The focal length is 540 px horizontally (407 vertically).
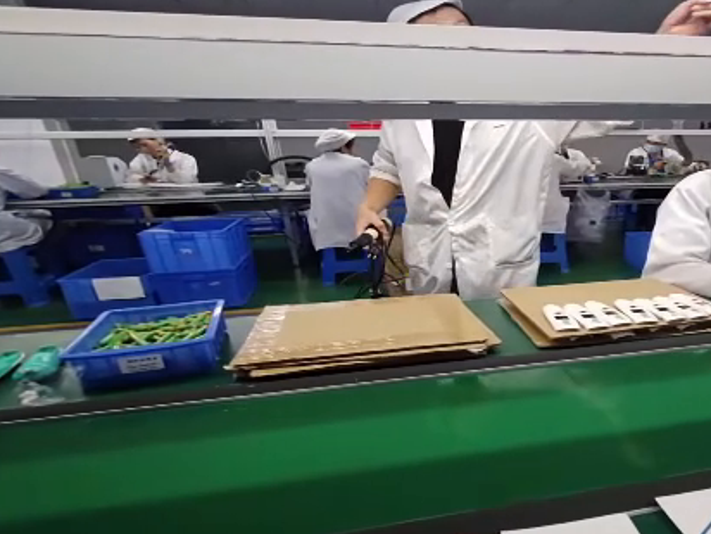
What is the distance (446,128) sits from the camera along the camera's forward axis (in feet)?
4.34

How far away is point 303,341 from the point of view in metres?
0.92

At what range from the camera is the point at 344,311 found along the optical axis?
105.0 cm

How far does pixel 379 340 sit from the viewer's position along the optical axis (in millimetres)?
905

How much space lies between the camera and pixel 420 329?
36.49 inches

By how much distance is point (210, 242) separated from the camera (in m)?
3.55

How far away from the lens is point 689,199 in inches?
43.67
